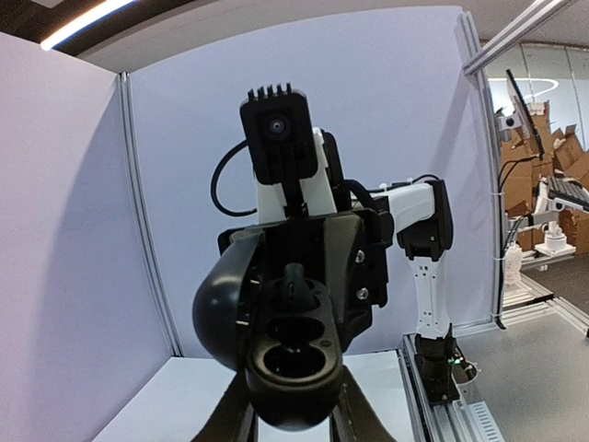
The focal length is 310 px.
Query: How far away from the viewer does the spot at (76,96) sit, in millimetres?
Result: 653
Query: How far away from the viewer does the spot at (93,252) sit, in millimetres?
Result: 685
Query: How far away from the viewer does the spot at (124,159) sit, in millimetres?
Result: 858
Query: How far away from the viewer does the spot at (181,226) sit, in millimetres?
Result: 893
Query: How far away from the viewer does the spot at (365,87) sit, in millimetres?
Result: 750
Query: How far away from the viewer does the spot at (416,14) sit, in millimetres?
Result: 693
